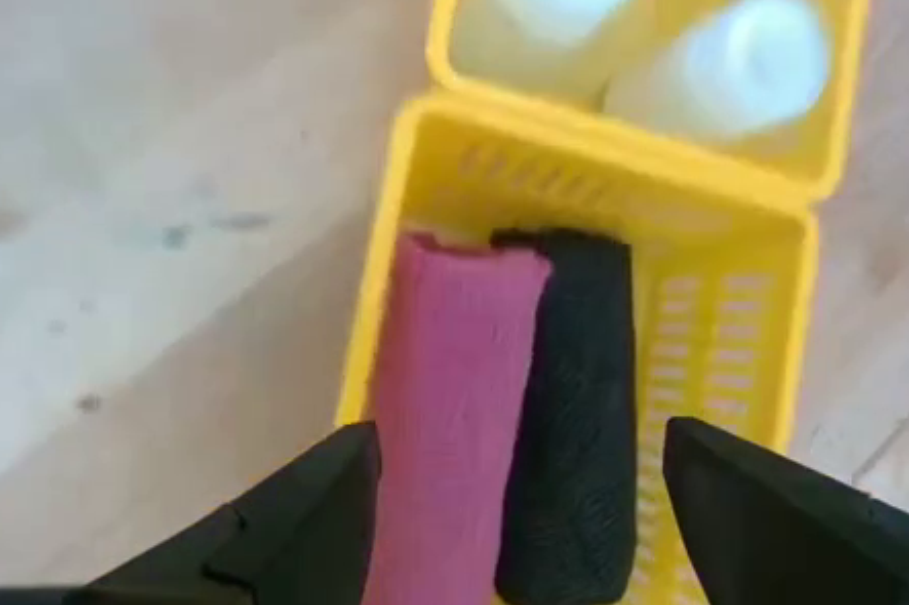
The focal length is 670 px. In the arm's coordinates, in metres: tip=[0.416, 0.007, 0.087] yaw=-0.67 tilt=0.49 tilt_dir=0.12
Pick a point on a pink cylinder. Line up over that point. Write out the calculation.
Pink cylinder: pixel (442, 441)
Going straight down, the gripper lands at: (460, 416)
Offset right in the picture ≈ -0.003 m
Offset up in the picture ≈ -0.005 m
Picture right, in the arm's axes = (cos(yaw), sin(yaw)) = (cos(-0.67), sin(-0.67)) = (0.784, -0.621)
Picture up, in the arm's axes = (-sin(yaw), cos(yaw)) = (0.621, 0.784)
Move = offset right × picture right + offset up × picture up = -0.003 × (0.784, -0.621) + (-0.005) × (0.621, 0.784) = (-0.005, -0.002) m
Target = tip + move = (0.416, 0.007) + (-0.005, -0.002) = (0.411, 0.005) m
Distance to move = √((-0.005)² + (-0.002)²) = 0.005 m
Lined up already (within 0.02 m)? 0.005 < 0.02, so yes
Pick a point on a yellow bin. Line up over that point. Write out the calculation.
Yellow bin: pixel (786, 361)
Going straight down, the gripper lands at: (460, 416)
Offset right in the picture ≈ 0.083 m
Offset up in the picture ≈ 0.010 m
Picture right, in the arm's axes = (cos(yaw), sin(yaw)) = (cos(-0.67), sin(-0.67)) = (0.784, -0.621)
Picture up, in the arm's axes = (-sin(yaw), cos(yaw)) = (0.621, 0.784)
Move = offset right × picture right + offset up × picture up = 0.083 × (0.784, -0.621) + 0.010 × (0.621, 0.784) = (0.071, -0.044) m
Target = tip + move = (0.416, 0.007) + (0.071, -0.044) = (0.487, -0.037) m
Distance to move = √(0.071² + (-0.044)²) = 0.084 m
Lined up already (within 0.02 m)? 0.084 ≥ 0.02, so no
